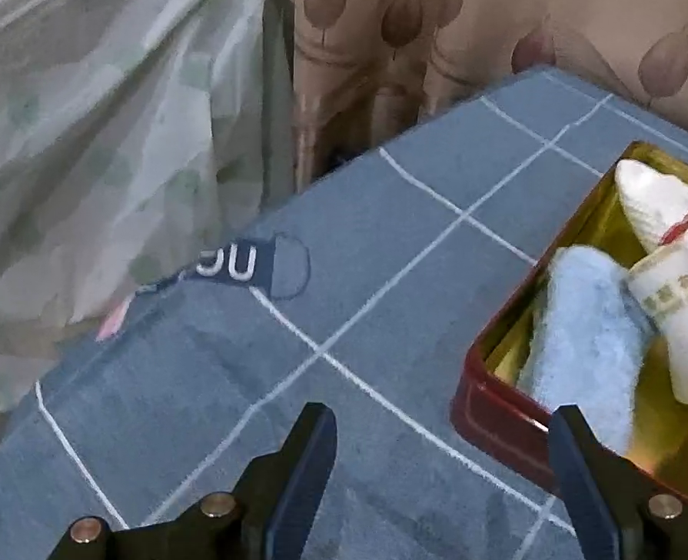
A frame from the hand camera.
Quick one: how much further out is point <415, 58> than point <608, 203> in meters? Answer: 0.340 m
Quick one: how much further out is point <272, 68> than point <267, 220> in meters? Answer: 0.353 m
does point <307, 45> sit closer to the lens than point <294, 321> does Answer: No
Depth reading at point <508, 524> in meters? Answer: 0.162 m
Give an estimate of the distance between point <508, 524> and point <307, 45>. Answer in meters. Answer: 0.520 m
